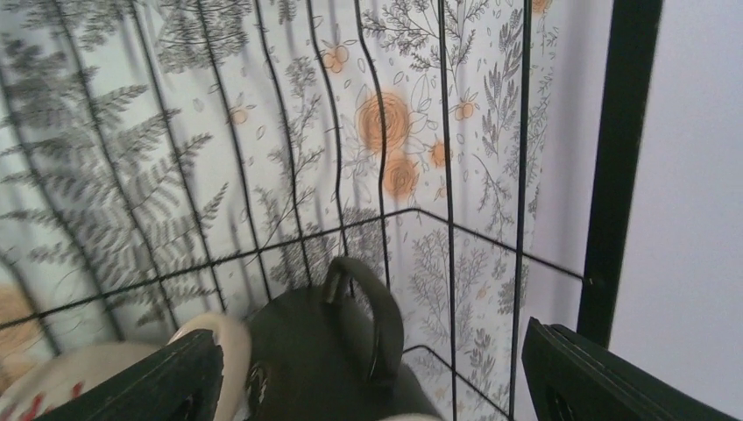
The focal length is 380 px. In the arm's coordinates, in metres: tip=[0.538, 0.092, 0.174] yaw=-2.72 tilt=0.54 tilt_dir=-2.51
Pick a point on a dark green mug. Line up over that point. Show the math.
Dark green mug: pixel (331, 374)
Spot straight below the gripper: (249, 196)
Offset right in the picture ≈ 0.007 m
Offset up in the picture ≈ -0.056 m
Picture right, in the arm's axes = (cos(yaw), sin(yaw)) = (cos(-2.72), sin(-2.72)) = (-0.912, -0.409)
Picture up, in the arm's axes = (-sin(yaw), cos(yaw)) = (0.409, -0.912)
Move = offset right × picture right + offset up × picture up = 0.007 × (-0.912, -0.409) + (-0.056) × (0.409, -0.912) = (-0.029, 0.048) m
Target = tip + move = (0.538, 0.092) + (-0.029, 0.048) = (0.509, 0.140) m
Length of the move = √((-0.029)² + 0.048²) = 0.056 m
Lined up before moving (within 0.02 m)? 0.056 ≥ 0.02, so no
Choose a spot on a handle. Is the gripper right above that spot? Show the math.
Handle: pixel (347, 267)
Spot straight below the gripper: (249, 196)
Offset right in the picture ≈ 0.034 m
Offset up in the picture ≈ -0.029 m
Picture right, in the arm's axes = (cos(yaw), sin(yaw)) = (cos(-2.72), sin(-2.72)) = (-0.912, -0.409)
Picture up, in the arm's axes = (-sin(yaw), cos(yaw)) = (0.409, -0.912)
Move = offset right × picture right + offset up × picture up = 0.034 × (-0.912, -0.409) + (-0.029) × (0.409, -0.912) = (-0.043, 0.013) m
Target = tip + move = (0.538, 0.092) + (-0.043, 0.013) = (0.495, 0.105) m
Length of the move = √((-0.043)² + 0.013²) = 0.045 m
Lined up (within 0.02 m)? 0.045 ≥ 0.02, so no
